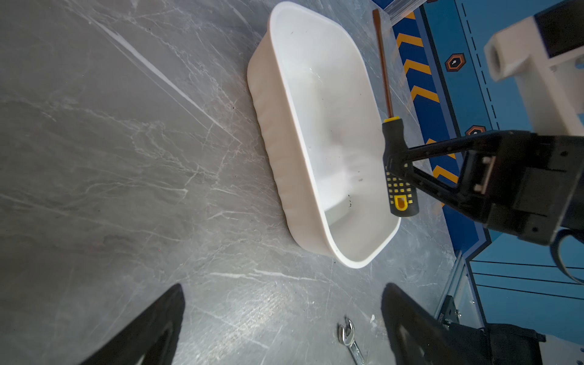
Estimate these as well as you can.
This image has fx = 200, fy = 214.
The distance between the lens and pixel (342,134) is 31.3 centimetres.
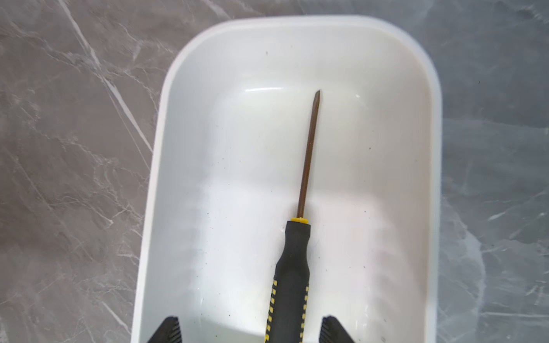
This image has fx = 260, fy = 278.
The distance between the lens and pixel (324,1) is 23.5 centimetres.
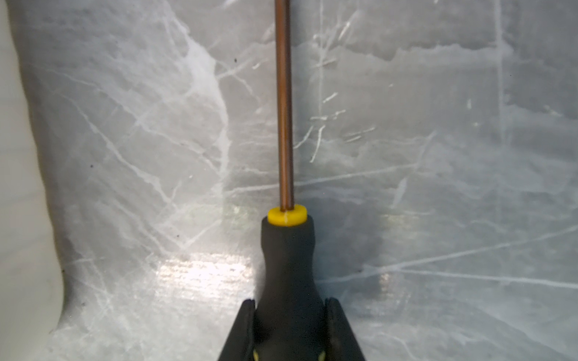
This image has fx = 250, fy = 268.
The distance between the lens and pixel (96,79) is 9.4 centimetres.
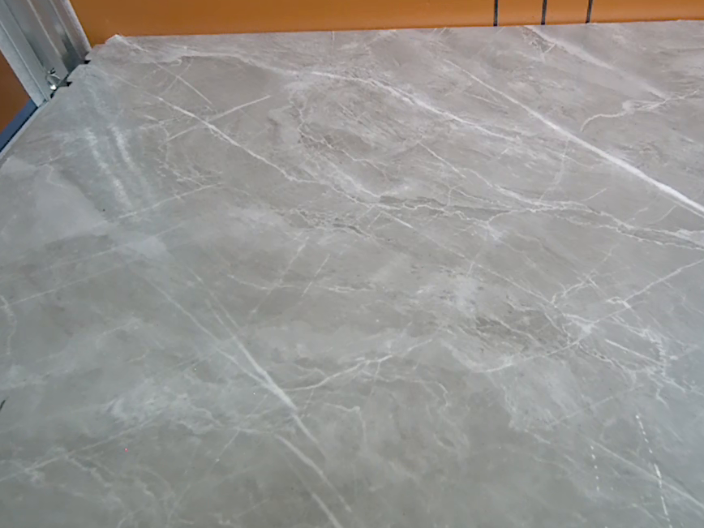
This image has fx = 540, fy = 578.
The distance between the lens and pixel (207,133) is 33.8 centimetres.
